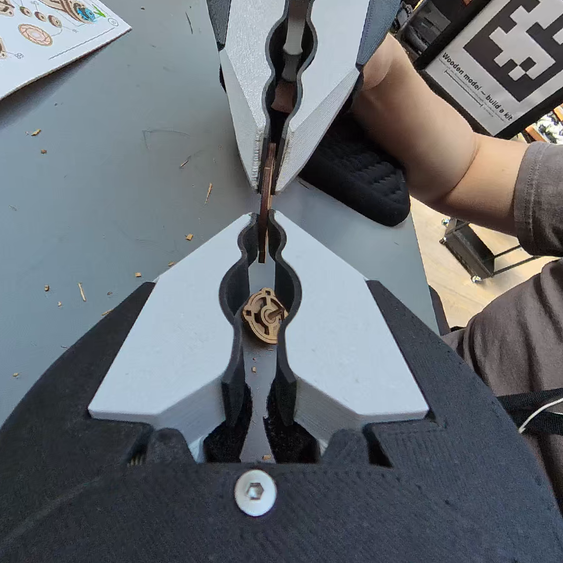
distant one of the small round wooden hub located at (264, 316), the grey table located at (50, 282) = the small round wooden hub
distant one of the surface at (458, 181), the surface at (555, 77) = the surface at (555, 77)
distant one of the surface at (556, 447), the surface at (462, 223) = the surface at (462, 223)
distant one of the surface at (39, 235), the surface at (167, 285) = the surface at (39, 235)
estimated depth of the surface at (167, 333) = 8.1 cm
the small round wooden hub located at (264, 316) / the grey table located at (50, 282) distance = 9.8 cm
